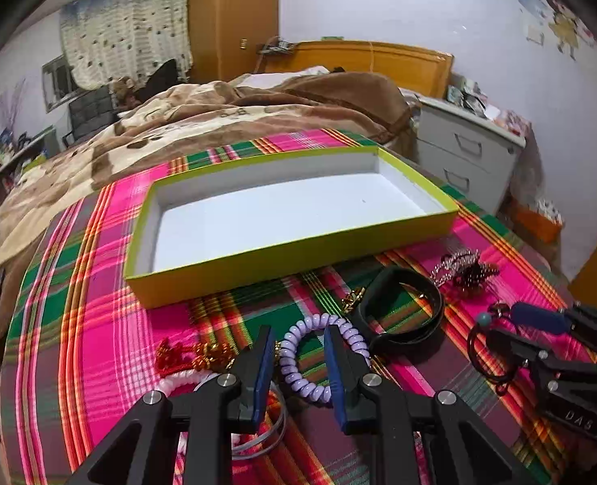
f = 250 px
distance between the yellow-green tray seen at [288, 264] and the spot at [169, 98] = 54.3 inches.
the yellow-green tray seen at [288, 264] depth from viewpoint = 6.7 inches.
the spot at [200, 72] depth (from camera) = 70.3 inches.
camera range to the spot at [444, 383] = 4.4 inches.
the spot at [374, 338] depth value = 4.9 inches.
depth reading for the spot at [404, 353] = 5.2 inches.
